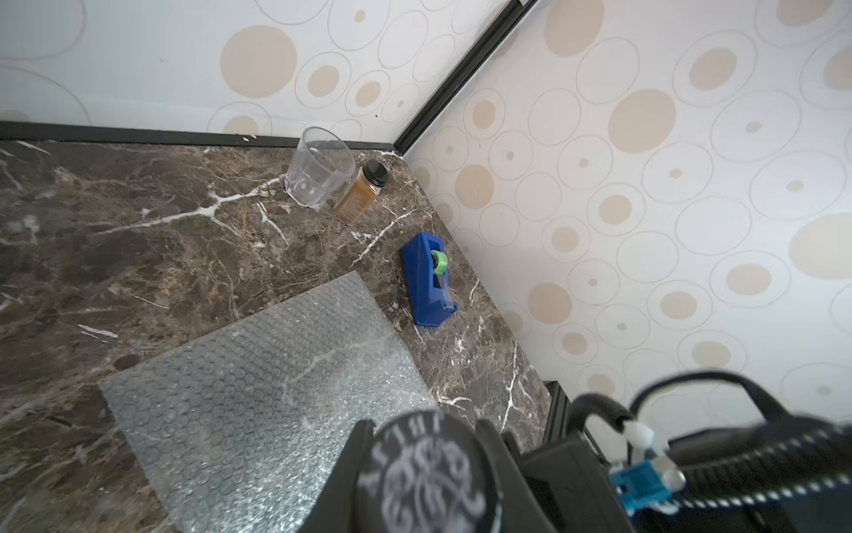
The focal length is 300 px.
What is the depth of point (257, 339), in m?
0.339
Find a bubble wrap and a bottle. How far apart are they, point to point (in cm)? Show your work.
Bubble wrap: at (238, 413), depth ≈ 29.6 cm
Bottle: at (371, 180), depth ≈ 46.3 cm
Offset across the image ≈ 28.1 cm
Depth offset = 46.3 - 29.6 = 16.7 cm
Distance = √(offset across the image² + depth offset²) = √(28.1² + 16.7²) = 32.7 cm
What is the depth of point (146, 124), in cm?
37.7
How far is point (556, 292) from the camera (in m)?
0.736
